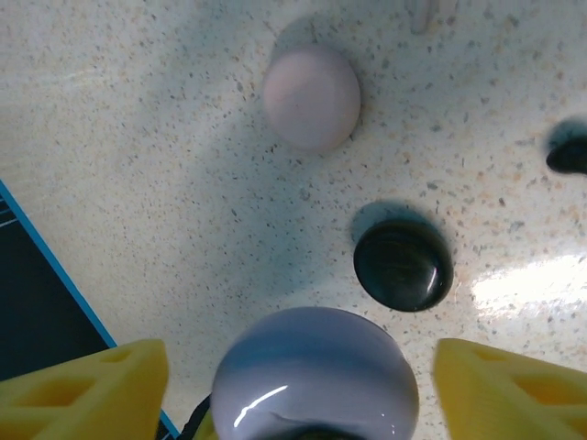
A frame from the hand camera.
the closed black case @ (x=404, y=266) grip opening ... 4.6 centimeters
Euclidean the closed pink case @ (x=312, y=96)–the closed black case @ (x=404, y=266) ... 8.9 centimeters
the closed pink case @ (x=312, y=96) camera distance ... 15.9 centimeters
